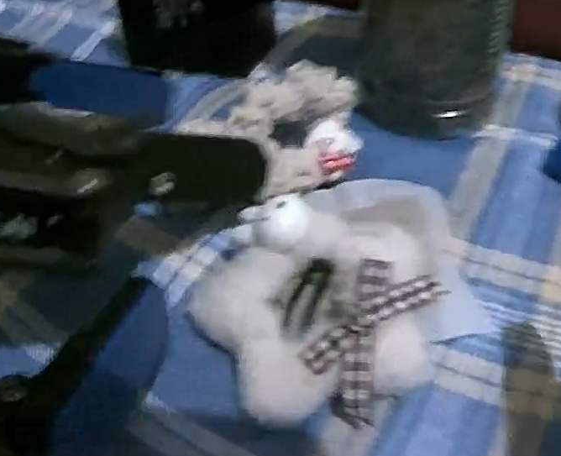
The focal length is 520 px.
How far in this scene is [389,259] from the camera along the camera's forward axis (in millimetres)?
126

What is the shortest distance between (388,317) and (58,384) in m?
0.074

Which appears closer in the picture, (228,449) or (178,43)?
(228,449)

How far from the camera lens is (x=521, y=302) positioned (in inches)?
5.24

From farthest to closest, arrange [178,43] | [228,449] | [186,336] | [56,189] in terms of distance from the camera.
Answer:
[178,43]
[186,336]
[228,449]
[56,189]

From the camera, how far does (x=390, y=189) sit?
0.162 meters

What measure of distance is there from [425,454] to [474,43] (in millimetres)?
130

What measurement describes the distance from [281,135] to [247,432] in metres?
0.101

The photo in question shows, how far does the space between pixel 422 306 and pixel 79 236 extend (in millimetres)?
89

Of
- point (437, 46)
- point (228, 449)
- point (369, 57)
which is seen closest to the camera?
point (228, 449)

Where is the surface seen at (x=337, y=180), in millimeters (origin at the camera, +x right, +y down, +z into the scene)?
(18, -15, 165)

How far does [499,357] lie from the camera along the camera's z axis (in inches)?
4.84

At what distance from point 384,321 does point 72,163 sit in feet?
0.249

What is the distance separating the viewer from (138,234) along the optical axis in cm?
16.6

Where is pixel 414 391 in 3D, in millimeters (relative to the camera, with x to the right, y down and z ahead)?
(31, 41, 120)

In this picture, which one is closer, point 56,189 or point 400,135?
point 56,189

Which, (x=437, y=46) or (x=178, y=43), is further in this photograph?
(x=178, y=43)

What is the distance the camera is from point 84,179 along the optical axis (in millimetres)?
89

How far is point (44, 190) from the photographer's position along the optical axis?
0.086 m

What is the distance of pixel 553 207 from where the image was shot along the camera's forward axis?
15.5cm

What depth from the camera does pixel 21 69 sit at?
15.9 centimetres

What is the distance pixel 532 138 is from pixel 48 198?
0.557 ft

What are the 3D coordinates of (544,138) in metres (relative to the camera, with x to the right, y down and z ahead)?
(0.102, -0.033, 0.179)
